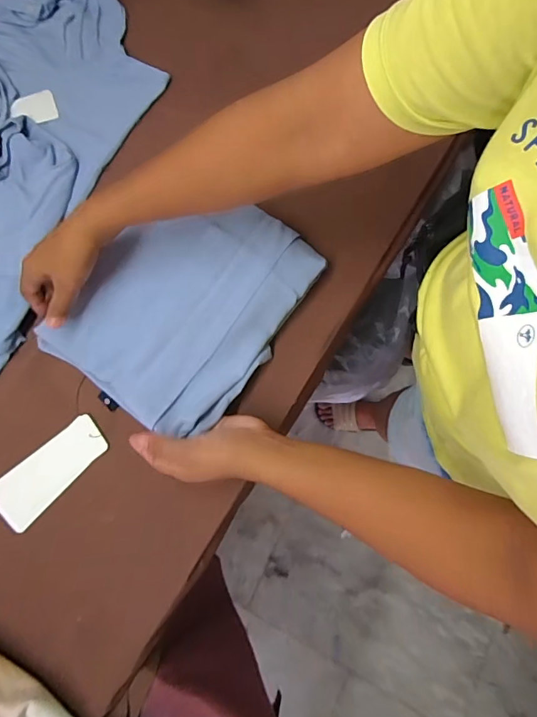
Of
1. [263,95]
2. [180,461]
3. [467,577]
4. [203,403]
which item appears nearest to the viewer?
[263,95]

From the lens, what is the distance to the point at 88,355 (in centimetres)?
45.9

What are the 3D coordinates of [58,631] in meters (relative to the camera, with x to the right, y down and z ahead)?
(-0.204, 0.254, 0.470)

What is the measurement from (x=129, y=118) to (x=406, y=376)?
978mm

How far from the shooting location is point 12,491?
48.0cm

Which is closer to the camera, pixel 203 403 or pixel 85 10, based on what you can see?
pixel 203 403

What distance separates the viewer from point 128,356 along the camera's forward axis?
17.62 inches

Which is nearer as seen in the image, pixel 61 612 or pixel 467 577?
pixel 467 577

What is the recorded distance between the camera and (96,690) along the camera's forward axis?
1.533ft

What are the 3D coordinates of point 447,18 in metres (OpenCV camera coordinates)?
(0.089, -0.170, 0.175)

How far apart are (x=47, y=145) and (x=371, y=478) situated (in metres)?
0.53

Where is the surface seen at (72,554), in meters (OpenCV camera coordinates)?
(-0.201, 0.189, 0.481)

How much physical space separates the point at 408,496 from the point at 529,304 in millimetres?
190

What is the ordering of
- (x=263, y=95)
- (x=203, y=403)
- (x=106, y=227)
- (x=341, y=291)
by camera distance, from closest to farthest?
(x=263, y=95) < (x=106, y=227) < (x=203, y=403) < (x=341, y=291)

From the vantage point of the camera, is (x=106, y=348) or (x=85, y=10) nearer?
(x=106, y=348)

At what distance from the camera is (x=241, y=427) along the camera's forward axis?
412 mm

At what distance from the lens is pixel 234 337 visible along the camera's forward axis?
1.471ft

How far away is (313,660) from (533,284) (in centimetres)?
142.1

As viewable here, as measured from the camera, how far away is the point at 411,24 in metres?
0.19

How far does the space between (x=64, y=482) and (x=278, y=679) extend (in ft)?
3.81

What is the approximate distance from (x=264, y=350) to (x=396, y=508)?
0.646 feet

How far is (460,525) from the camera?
1.062ft

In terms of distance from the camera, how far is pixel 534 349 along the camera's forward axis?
215 millimetres
